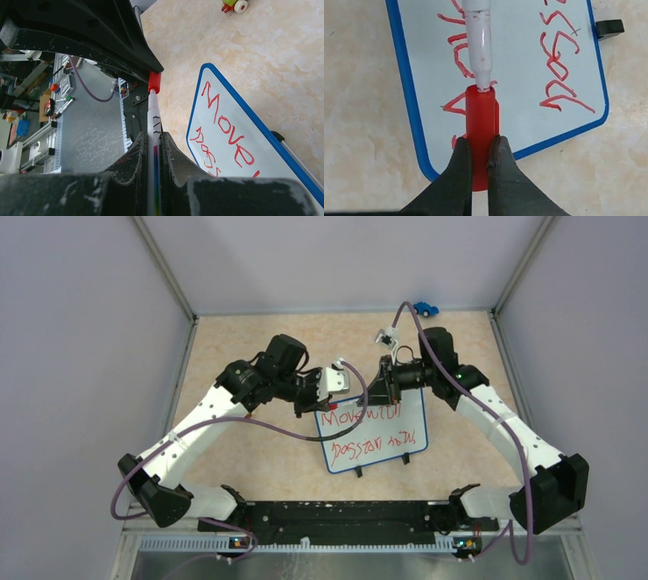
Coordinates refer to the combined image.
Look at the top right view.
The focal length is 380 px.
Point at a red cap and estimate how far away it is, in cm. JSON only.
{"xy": [482, 119], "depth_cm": 13.7}
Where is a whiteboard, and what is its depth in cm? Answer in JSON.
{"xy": [413, 18], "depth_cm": 22.5}
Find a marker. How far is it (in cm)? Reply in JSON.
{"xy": [477, 18], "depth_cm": 12.4}
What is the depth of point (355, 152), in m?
0.413
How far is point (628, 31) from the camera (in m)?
0.377
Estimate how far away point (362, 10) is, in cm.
40.7
